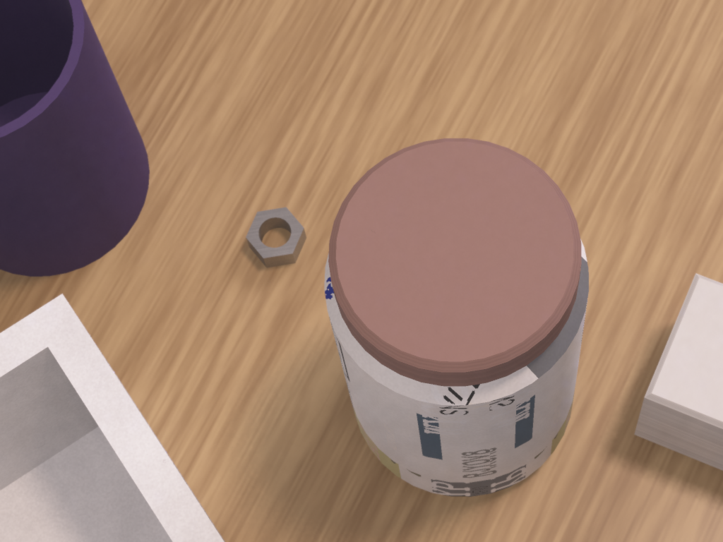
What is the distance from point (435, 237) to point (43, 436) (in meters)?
0.155

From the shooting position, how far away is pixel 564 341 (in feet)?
1.398

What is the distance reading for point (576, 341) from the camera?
0.435 metres

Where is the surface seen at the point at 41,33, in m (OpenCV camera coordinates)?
(-0.099, -0.073, 0.533)

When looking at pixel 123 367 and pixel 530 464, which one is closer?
pixel 530 464

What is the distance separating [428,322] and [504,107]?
16.7cm

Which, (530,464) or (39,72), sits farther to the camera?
(39,72)

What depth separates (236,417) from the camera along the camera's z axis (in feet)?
1.738

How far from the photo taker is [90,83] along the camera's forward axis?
1.583ft

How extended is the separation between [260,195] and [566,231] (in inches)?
6.40

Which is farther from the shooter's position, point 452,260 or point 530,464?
point 530,464

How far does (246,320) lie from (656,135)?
0.144 metres

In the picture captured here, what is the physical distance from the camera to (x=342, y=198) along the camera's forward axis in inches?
21.81

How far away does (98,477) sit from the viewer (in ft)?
1.715

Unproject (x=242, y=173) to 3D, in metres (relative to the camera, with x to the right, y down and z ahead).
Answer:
(-0.039, -0.031, 0.560)

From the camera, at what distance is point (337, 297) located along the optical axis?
417 millimetres

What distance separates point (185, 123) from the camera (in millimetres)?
568
